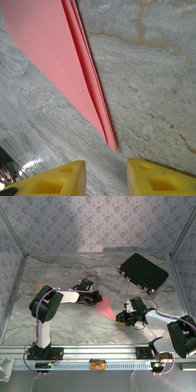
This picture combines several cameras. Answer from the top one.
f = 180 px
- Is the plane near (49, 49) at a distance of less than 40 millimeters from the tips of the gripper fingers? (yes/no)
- No
